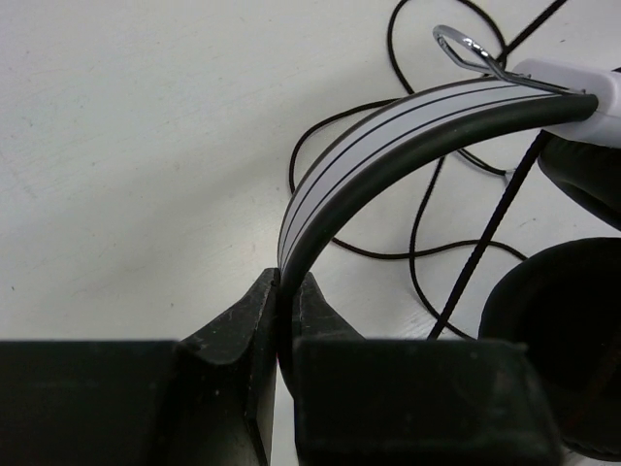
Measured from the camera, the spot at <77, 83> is 332 millimetres away.
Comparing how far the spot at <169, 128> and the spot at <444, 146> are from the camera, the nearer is the spot at <444, 146>.
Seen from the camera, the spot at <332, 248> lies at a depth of 337 millimetres.
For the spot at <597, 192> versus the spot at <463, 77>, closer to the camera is the spot at <597, 192>.
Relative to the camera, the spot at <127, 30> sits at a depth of 345 millimetres.
